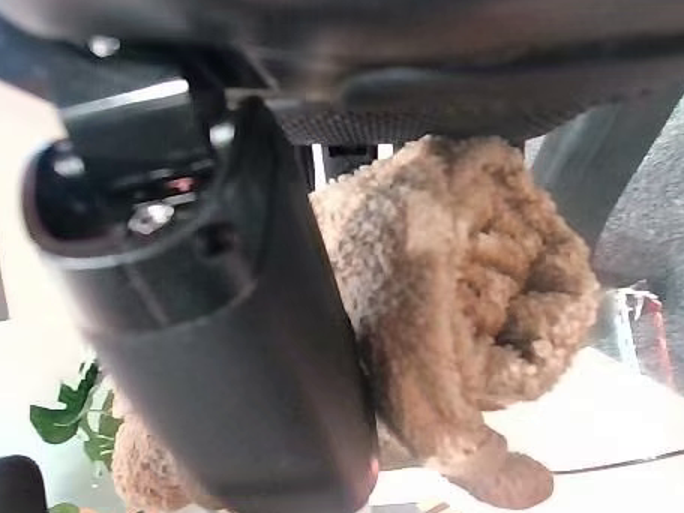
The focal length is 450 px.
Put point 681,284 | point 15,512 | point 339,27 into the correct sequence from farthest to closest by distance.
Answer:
point 681,284
point 15,512
point 339,27

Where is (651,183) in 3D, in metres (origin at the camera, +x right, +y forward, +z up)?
(0.423, 0.595, 0.101)

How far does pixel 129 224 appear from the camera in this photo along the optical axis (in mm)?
64

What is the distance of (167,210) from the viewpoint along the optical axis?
0.06m

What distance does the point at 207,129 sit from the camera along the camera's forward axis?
62 millimetres

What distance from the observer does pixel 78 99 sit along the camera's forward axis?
59 mm

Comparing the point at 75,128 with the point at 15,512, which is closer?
the point at 75,128

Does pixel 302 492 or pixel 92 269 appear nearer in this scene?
pixel 92 269

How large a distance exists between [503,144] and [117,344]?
71 mm

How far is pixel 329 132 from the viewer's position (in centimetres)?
8.7

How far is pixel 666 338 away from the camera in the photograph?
596 millimetres

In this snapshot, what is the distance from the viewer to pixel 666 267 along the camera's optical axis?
1.929ft

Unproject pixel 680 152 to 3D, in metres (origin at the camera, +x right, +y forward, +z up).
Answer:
(0.437, 0.560, 0.136)

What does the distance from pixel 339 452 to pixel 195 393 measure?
0.105ft

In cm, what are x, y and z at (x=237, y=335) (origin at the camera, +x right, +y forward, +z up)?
(-1.6, 7.1, -1.2)

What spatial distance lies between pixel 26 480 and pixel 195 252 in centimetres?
18.2

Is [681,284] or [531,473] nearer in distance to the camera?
[531,473]

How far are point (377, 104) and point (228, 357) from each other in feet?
0.15

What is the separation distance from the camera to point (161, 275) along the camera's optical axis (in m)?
0.06

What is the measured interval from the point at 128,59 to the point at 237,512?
85mm

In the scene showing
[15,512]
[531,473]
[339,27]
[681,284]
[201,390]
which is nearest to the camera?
[339,27]

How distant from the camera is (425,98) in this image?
2.59 inches
